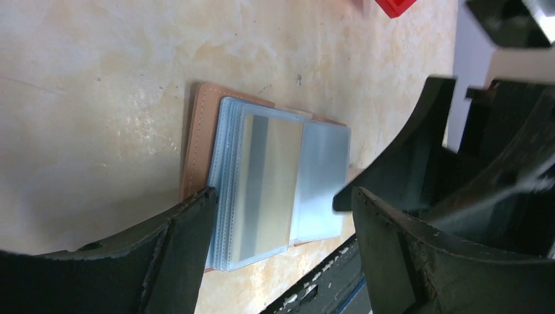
Weighing the card holder seen at (196, 131) against the spot at pixel (118, 98) for camera distance, the nearer is the spot at pixel (118, 98).
From the lens, the spot at pixel (37, 184) is about 10.0 centimetres away.
The direct distance between the card holder seen at (196, 131) and the spot at pixel (468, 129) works out to 17.7 centimetres.
Between the spot at pixel (410, 29) and the spot at pixel (468, 129), the object deeper in the scene is the spot at pixel (410, 29).
Between the spot at pixel (151, 61) and the spot at pixel (281, 168), the one closer to the camera is the spot at pixel (151, 61).
